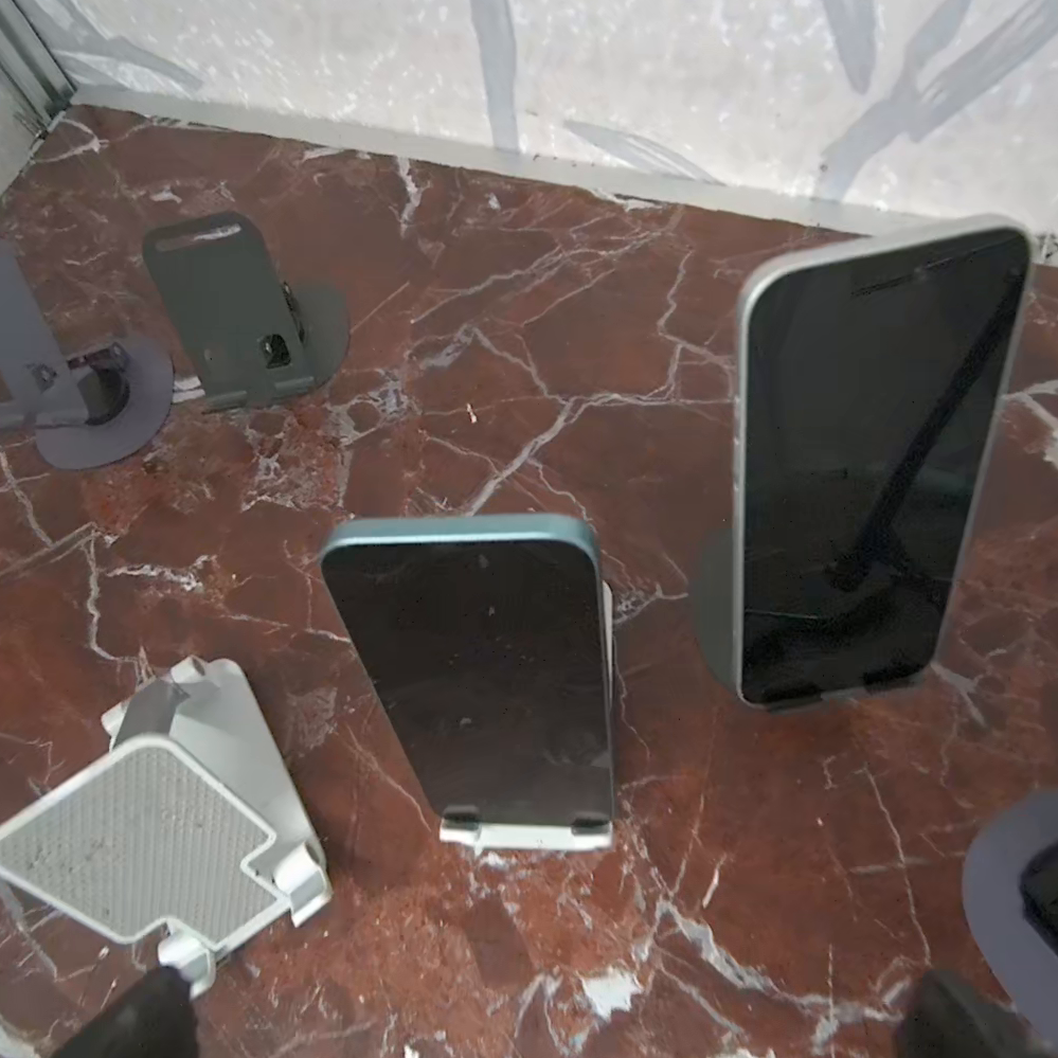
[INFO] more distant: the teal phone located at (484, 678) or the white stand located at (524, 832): white stand
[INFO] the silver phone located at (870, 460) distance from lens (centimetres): 20.1
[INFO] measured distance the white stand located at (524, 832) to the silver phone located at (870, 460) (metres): 0.178
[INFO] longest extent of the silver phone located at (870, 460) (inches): 5.8
